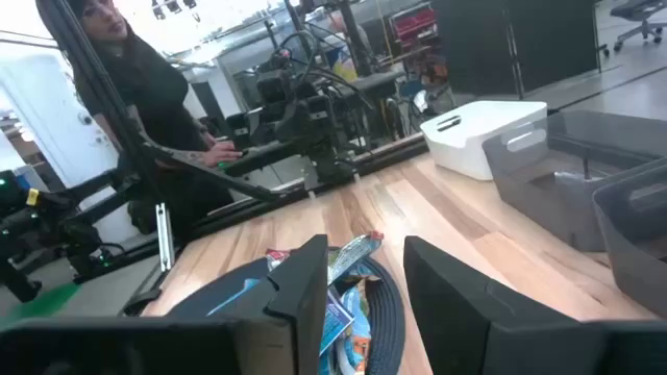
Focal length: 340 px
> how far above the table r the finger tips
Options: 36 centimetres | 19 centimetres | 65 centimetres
19 centimetres
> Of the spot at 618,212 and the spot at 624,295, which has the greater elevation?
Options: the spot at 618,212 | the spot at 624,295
the spot at 618,212
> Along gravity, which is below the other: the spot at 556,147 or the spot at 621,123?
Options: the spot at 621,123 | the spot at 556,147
the spot at 556,147
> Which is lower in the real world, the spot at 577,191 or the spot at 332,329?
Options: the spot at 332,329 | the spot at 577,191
the spot at 332,329
